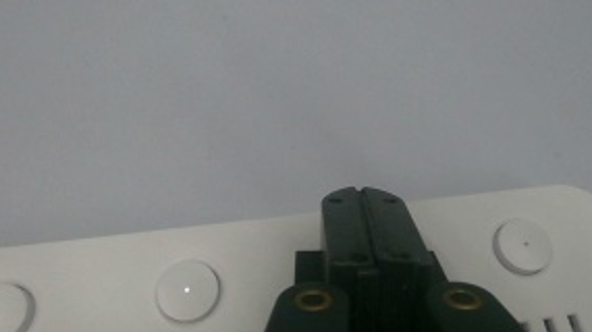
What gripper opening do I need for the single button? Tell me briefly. Roughly 0.6 inches.
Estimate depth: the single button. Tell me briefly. Looks like 4.3 inches.
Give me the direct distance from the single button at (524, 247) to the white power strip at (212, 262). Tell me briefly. ~3.0 inches
